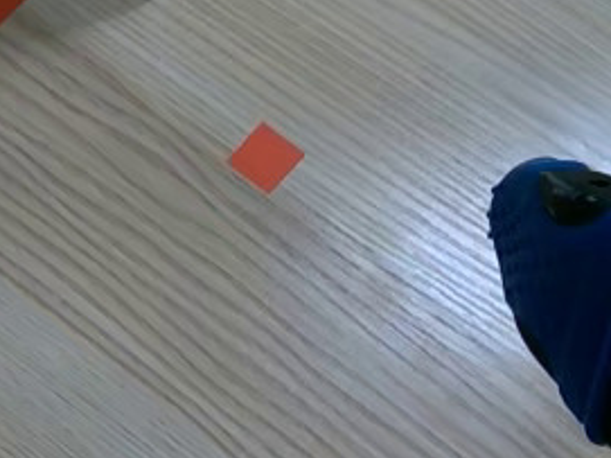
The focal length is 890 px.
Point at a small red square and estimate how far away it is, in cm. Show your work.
Position in the image: (264, 159)
Endpoints: (245, 140), (286, 176)
Size in the image = √((286 - 245)² + (176 - 140)²) = 55 px
Physical size ≈ 1.9 cm
Distance = focal length · physical size / size in the image = 890 · 1.9 / 55 = 30.7 cm
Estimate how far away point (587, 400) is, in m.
0.098
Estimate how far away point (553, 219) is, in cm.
10.0
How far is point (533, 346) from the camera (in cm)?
11.4
